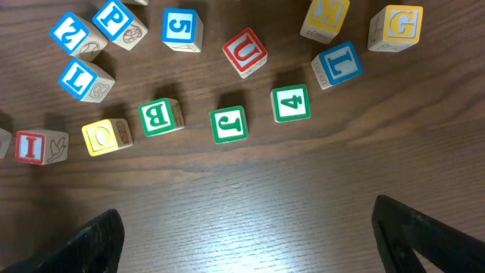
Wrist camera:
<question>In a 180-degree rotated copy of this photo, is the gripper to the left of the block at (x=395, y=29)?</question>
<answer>no</answer>
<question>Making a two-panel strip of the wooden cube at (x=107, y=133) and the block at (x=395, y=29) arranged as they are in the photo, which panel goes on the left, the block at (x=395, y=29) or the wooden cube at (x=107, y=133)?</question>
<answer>the wooden cube</answer>
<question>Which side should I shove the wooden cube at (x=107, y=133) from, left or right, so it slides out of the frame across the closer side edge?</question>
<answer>right</answer>
